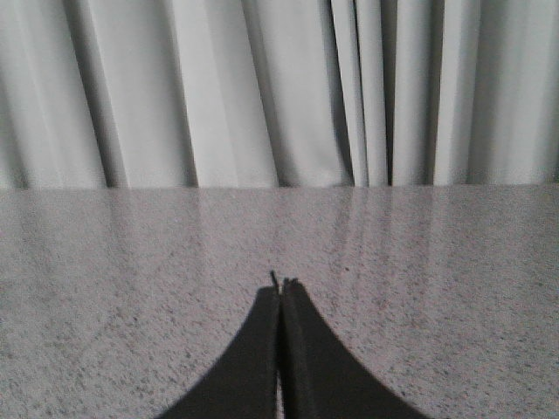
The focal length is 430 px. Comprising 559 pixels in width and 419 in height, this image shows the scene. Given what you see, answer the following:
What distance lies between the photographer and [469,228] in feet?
1.51

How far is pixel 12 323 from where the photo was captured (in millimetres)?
340

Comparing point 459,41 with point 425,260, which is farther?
point 459,41

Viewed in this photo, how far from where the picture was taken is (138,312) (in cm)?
34.3

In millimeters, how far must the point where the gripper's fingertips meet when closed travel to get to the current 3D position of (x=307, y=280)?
262

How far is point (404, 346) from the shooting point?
28.8 cm

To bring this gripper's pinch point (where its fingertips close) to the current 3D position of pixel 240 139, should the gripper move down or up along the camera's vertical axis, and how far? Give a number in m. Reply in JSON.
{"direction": "up", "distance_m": 0.121}

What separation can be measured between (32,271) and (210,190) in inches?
10.52

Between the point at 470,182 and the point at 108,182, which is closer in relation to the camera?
the point at 470,182

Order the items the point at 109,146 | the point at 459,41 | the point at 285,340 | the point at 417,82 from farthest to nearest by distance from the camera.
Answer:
the point at 109,146 > the point at 417,82 > the point at 459,41 > the point at 285,340

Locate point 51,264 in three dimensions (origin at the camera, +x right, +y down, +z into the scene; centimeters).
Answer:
(-23.5, 6.6, 43.9)

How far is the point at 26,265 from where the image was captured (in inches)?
17.36

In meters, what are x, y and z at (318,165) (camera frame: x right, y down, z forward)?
(0.055, -0.054, 0.658)

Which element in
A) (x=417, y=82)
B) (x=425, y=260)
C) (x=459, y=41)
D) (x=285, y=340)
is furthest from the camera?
(x=417, y=82)

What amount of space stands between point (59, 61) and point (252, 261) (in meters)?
0.45

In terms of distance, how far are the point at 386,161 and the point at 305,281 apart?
0.30 metres

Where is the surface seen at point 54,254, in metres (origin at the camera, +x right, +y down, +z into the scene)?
(-0.245, 0.058, 0.463)

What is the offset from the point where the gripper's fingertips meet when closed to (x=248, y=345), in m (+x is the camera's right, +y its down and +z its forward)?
(-0.007, -0.004, -0.034)

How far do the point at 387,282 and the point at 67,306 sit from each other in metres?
0.27

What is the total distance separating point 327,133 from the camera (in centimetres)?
63.5

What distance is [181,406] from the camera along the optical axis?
64mm

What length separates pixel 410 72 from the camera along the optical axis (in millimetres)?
573

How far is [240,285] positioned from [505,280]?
222 mm

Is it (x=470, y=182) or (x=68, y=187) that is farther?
(x=68, y=187)

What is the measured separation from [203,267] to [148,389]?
15.6cm

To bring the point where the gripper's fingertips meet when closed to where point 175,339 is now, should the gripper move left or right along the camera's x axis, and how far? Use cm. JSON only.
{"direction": "left", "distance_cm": 7.8}

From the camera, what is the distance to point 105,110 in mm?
672
